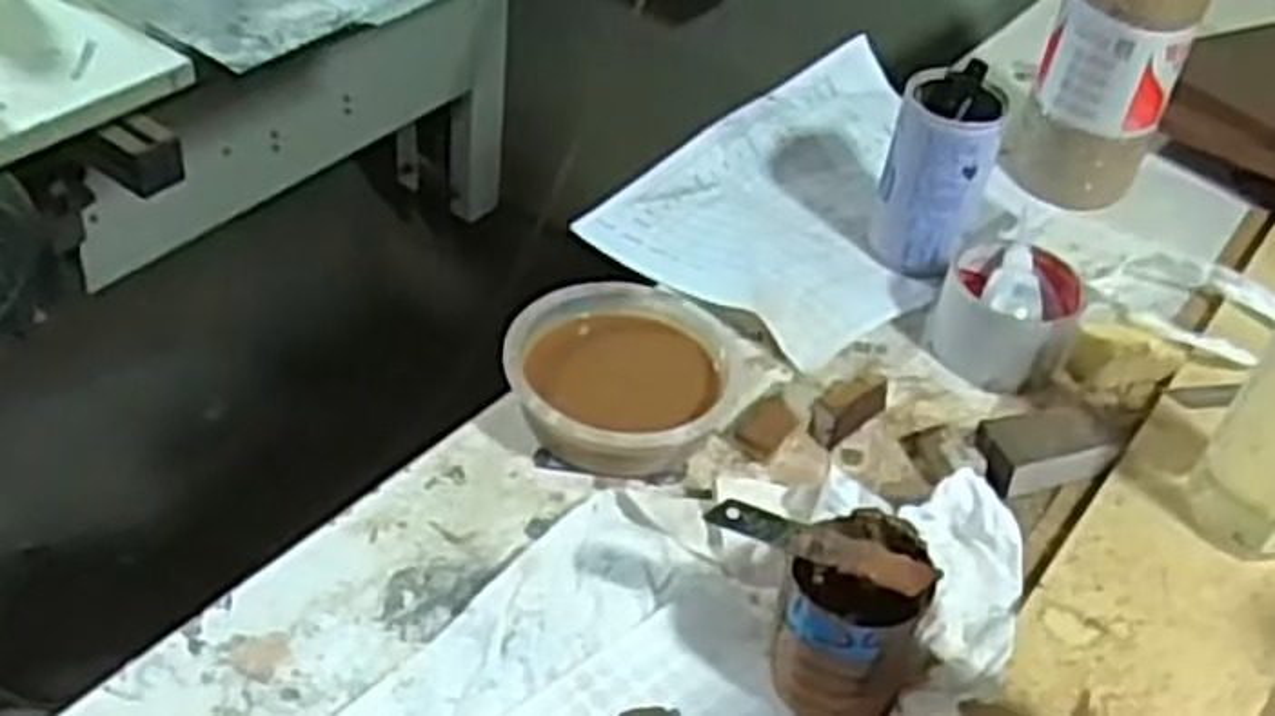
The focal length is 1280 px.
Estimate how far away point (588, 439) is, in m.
0.697
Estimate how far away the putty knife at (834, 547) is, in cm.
56.0
